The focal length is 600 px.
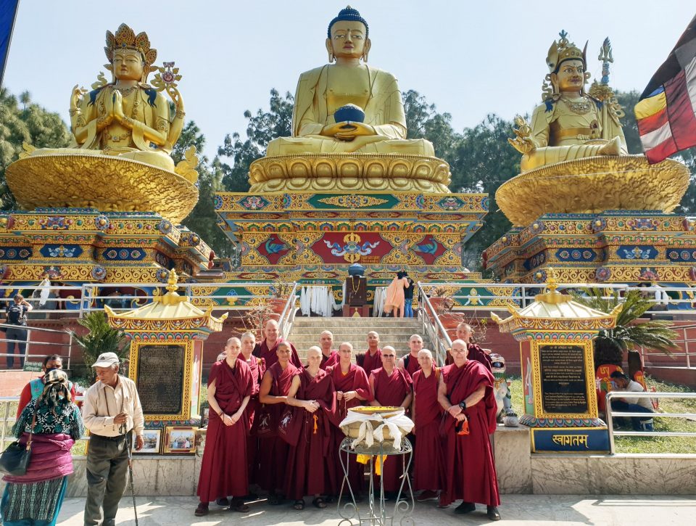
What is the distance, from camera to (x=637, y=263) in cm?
1443

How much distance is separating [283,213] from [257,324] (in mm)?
5619

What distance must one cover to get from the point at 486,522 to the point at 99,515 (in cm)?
322

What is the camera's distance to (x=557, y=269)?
48.6ft

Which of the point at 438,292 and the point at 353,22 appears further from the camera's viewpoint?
the point at 353,22

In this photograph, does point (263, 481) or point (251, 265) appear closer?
point (263, 481)

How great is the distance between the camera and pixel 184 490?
19.7 feet

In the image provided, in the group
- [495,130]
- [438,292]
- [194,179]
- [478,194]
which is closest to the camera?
[438,292]

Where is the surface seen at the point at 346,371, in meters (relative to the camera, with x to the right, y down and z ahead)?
(-0.02, 1.05, 5.79)

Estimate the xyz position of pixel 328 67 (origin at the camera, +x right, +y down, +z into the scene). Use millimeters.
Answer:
(-623, -6095, 18656)

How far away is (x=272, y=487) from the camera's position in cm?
578

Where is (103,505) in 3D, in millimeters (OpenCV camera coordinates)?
(-1968, 1948, 4801)

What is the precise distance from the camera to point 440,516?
5.32 metres

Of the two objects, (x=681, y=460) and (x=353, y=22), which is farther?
(x=353, y=22)

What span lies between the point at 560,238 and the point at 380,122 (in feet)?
21.2

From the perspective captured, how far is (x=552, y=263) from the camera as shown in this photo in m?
15.0

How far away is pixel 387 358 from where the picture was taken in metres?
5.85

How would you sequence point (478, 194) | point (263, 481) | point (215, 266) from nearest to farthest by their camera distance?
point (263, 481) < point (478, 194) < point (215, 266)

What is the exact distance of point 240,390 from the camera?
18.3 ft

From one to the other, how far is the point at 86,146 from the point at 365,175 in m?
7.94

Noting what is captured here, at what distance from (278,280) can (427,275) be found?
11.8 ft

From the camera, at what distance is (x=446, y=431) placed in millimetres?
5559

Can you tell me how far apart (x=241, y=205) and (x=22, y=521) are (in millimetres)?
11040
